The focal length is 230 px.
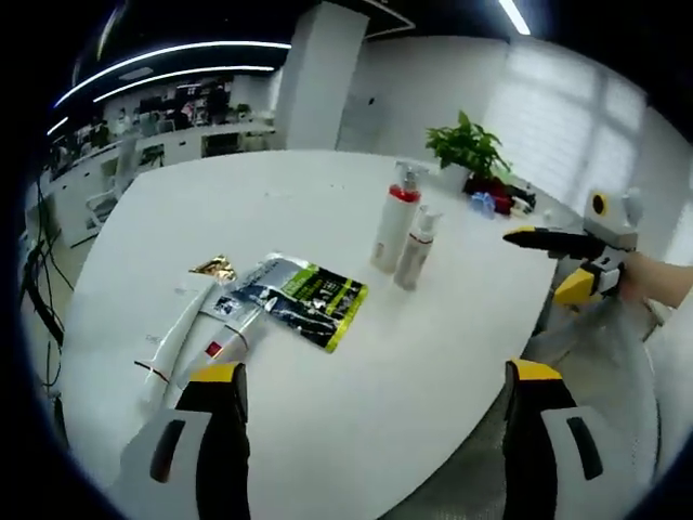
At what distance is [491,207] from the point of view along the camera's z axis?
0.764 meters

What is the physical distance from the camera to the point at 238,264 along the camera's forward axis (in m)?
0.294

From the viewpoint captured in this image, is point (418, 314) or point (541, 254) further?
point (541, 254)

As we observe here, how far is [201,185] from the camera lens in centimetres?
48.5

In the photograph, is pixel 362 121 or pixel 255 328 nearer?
pixel 255 328

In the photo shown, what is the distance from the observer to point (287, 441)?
14.2 centimetres

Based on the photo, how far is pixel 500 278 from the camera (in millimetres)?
430

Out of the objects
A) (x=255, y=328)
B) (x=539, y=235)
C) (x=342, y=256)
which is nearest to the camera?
(x=255, y=328)

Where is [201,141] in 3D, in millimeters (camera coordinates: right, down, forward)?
(-1535, -1149, 1437)

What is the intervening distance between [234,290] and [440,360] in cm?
26.5

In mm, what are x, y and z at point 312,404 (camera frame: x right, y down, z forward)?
(-52, 125, 177)

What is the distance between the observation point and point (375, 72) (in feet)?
7.859

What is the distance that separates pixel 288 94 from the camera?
2.010m

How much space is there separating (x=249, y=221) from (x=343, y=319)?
278 millimetres

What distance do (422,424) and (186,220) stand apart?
0.515 m

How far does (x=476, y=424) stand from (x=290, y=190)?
606 millimetres

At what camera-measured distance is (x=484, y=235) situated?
0.602m

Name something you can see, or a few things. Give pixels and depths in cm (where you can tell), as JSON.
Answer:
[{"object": "potted plant", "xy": [468, 146], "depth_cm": 86.0}, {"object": "smaller clear-capped bottle", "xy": [412, 251]}, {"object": "gold wrapper", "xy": [212, 264], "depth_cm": 27.7}, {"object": "white round table", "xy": [271, 206], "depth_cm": 45.5}, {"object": "green-and-black sachet", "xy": [309, 301], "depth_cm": 27.0}]
